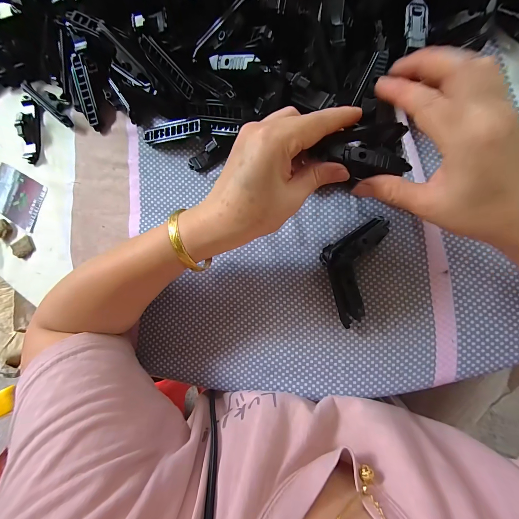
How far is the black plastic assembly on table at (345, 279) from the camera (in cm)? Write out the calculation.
Opposite edges: (379, 216), (345, 328)
Real size ≈ 11.1 cm
Apparent size = √((379 − 345)² + (328 − 216)²) = 117 px
Focal length ≈ 260 px
Distance = focal length × real size ÷ apparent size = 260 × 11.1 ÷ 117 = 24.7 cm
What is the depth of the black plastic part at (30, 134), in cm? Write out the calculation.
Opposite edges: (31, 98), (28, 163)
Real size ≈ 8.0 cm
Apparent size = √((31 − 28)² + (163 − 98)²) = 65 px
Distance = focal length × real size ÷ apparent size = 260 × 8.0 ÷ 65 = 32.0 cm
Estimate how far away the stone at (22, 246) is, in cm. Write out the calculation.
Opposite edges: (13, 254), (33, 241)
Real size ≈ 3.0 cm
Apparent size = √((33 − 13)² + (254 − 241)²) = 24 px
Distance = focal length × real size ÷ apparent size = 260 × 3.0 ÷ 24 = 32.5 cm
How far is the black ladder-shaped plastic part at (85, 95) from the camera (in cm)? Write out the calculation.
Opposite edges: (75, 52), (94, 129)
Real size ≈ 9.2 cm
Apparent size = √((94 − 75)² + (129 − 52)²) = 79 px
Distance = focal length × real size ÷ apparent size = 260 × 9.2 ÷ 79 = 30.3 cm
